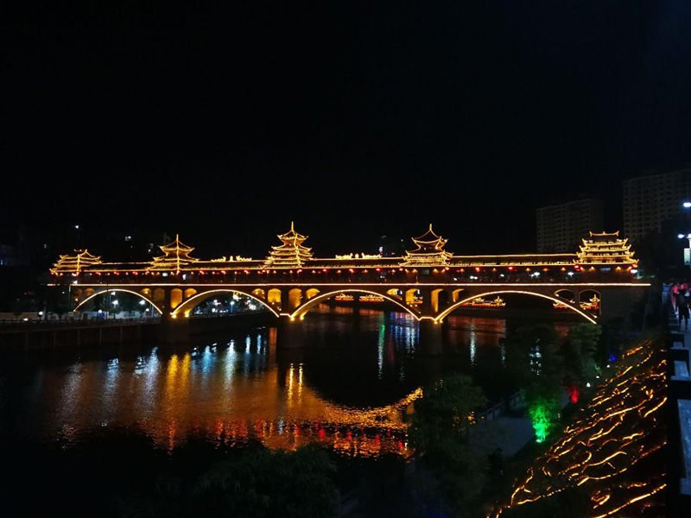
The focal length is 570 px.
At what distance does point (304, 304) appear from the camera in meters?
54.0

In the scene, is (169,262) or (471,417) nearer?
(471,417)

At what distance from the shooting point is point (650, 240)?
7206 centimetres

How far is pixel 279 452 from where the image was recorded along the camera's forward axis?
31.6 feet

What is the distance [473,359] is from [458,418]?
31.2 metres

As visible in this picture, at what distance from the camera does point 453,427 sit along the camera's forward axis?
15.3 metres

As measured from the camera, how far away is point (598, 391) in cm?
1811

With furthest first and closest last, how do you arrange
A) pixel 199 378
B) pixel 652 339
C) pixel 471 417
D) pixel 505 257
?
pixel 505 257, pixel 199 378, pixel 652 339, pixel 471 417

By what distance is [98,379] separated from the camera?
39.1 m

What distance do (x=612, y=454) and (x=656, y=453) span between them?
944 mm

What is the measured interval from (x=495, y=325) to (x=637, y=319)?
34199 millimetres

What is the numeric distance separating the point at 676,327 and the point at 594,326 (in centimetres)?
1679

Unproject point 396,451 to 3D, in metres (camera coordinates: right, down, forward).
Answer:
(2.16, 8.21, 24.38)

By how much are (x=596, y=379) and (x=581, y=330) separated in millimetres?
5586

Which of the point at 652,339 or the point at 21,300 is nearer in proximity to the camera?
the point at 652,339

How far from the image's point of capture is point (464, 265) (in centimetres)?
5066

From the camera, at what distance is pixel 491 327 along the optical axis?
70.7 meters

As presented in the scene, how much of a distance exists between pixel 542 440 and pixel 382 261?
35.6 metres

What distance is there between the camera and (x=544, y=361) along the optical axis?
80.6 feet

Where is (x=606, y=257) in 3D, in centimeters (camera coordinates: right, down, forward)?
(2039, -10, 4453)

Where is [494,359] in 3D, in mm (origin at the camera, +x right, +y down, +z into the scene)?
(11760, 7942, 45031)

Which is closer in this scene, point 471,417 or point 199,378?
point 471,417

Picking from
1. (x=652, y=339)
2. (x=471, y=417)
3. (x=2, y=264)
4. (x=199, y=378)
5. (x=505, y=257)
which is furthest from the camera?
(x=2, y=264)
